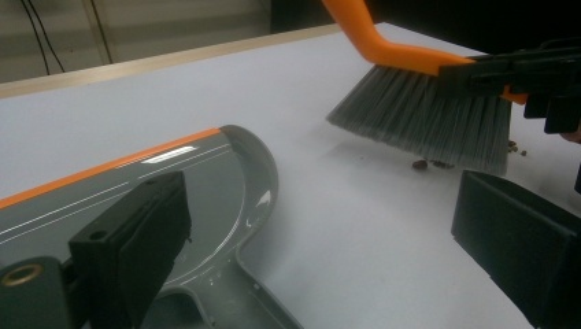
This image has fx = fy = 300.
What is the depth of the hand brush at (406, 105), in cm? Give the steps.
True size ≈ 7.3 cm
Opposite edges: (393, 145), (427, 48)
Size in the image = √((427 - 393)² + (145 - 48)²) = 103 px
Distance = focal length · true size / size in the image = 300 · 7.3 / 103 = 21.3 cm
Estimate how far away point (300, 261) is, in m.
0.184
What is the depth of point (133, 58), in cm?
135.5
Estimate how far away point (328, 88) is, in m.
0.378
